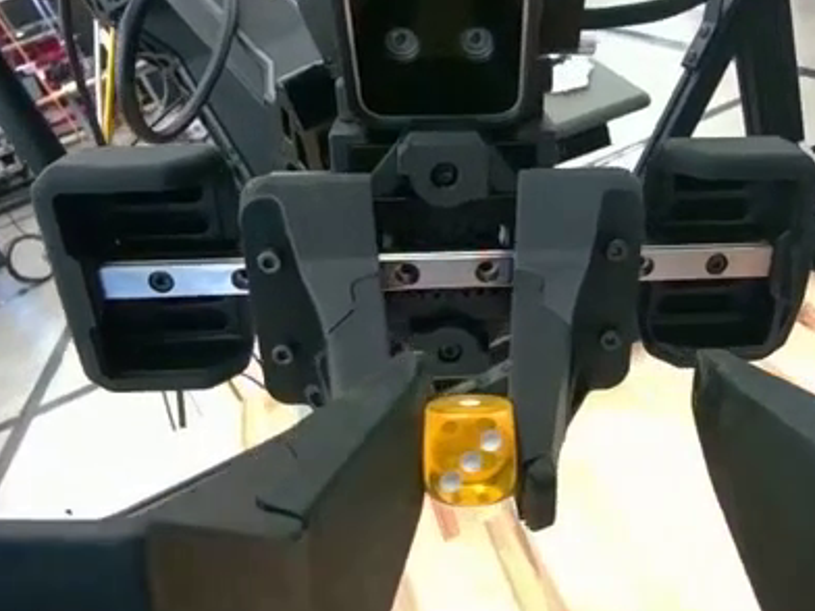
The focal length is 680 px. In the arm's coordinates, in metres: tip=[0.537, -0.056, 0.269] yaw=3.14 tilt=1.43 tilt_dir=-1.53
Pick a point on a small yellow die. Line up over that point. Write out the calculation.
Small yellow die: pixel (464, 449)
Spot straight below the gripper: (577, 408)
Gap right in the picture ≈ -0.017 m
Gap up in the picture ≈ -0.011 m
Picture right, in the arm's axes = (cos(yaw), sin(yaw)) = (cos(3.14), sin(3.14)) = (-1.000, 0.002)
Picture up, in the arm's axes = (-sin(yaw), cos(yaw)) = (-0.002, -1.000)
Move = gap right · picture right + gap up · picture up = -0.017 · (-1.000, 0.002) + (-0.011) · (-0.002, -1.000) = (0.017, 0.011) m
Target = tip + move = (0.537, -0.056) + (0.017, 0.011) = (0.554, -0.045) m
Length of the move = √(0.017² + 0.011²) = 0.02025 m
Lined up before moving (within 0.02 m)? 0.02025 ≥ 0.02, so no
